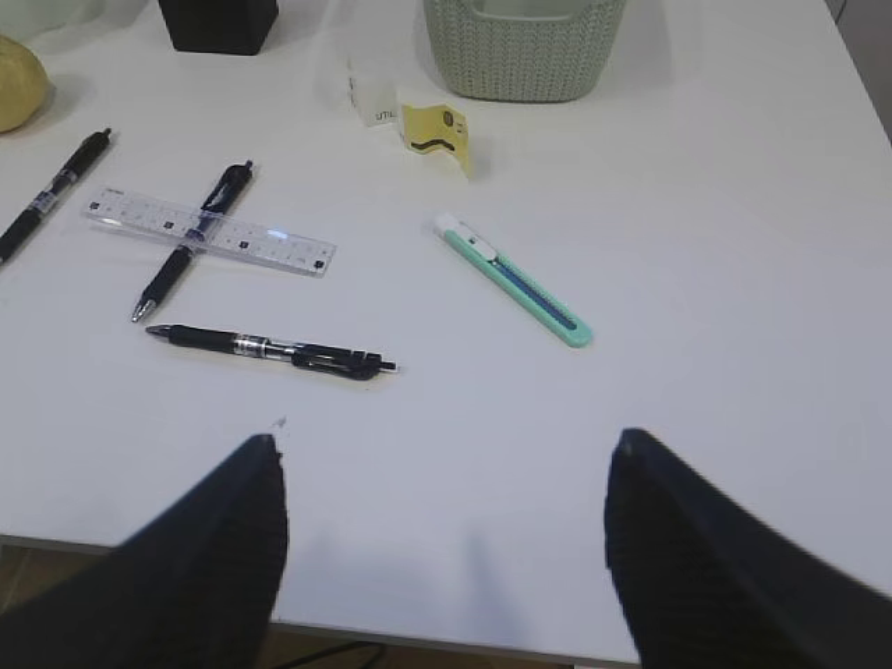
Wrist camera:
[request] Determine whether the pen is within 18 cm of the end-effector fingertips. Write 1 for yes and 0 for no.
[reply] 0
